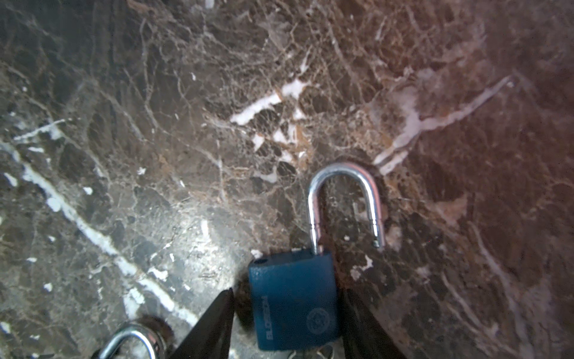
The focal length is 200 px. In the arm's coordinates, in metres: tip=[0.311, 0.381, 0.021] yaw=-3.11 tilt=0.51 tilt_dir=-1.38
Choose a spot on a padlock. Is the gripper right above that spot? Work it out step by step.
Padlock: at (291, 279)
Going straight down, the gripper lands at: (282, 301)
Gap right in the image ≈ 0.004 m
Gap up in the image ≈ 0.013 m
Image right, in the arm's axes = (cos(yaw), sin(yaw)) = (cos(-3.11), sin(-3.11)) = (-1.000, -0.032)
Image up, in the arm's axes = (-sin(yaw), cos(yaw)) = (0.032, -1.000)
Move = gap right × image right + gap up × image up = 0.004 × (-1.000, -0.032) + 0.013 × (0.032, -1.000) = (-0.004, -0.013) m
New position = tip + move = (0.311, 0.381) + (-0.004, -0.013) = (0.307, 0.368) m
Length of the move = √((-0.004)² + (-0.013)²) = 0.014 m
Lined up (within 0.02 m)? 0.014 < 0.02, so yes
